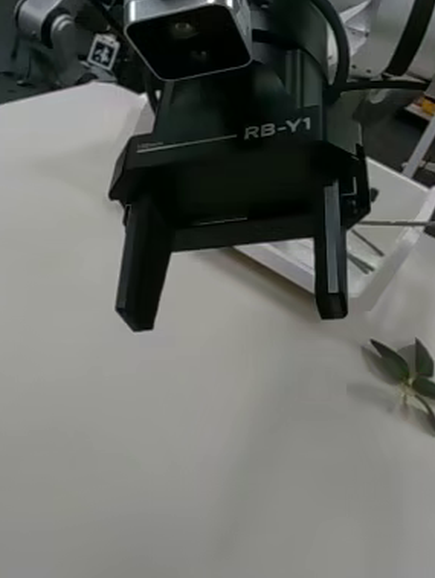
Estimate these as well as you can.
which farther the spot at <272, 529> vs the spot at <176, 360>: the spot at <176, 360>
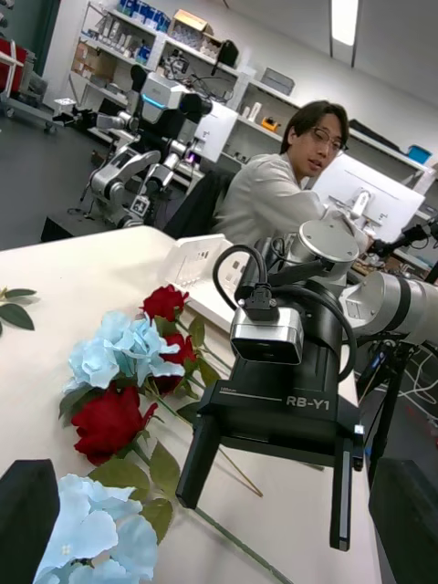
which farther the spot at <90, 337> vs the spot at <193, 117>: the spot at <193, 117>
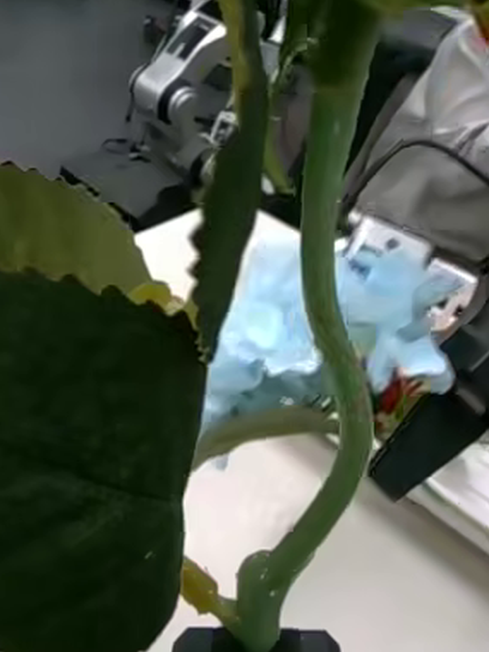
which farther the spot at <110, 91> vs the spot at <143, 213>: the spot at <110, 91>
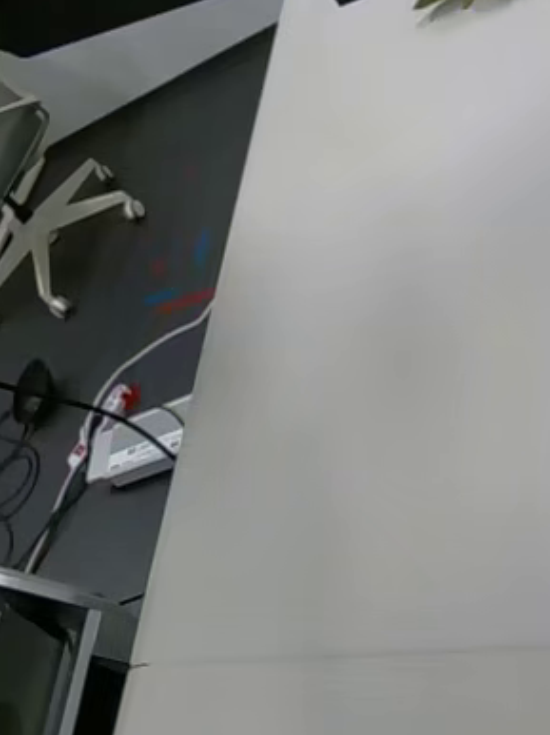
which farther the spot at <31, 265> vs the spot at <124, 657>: the spot at <31, 265>
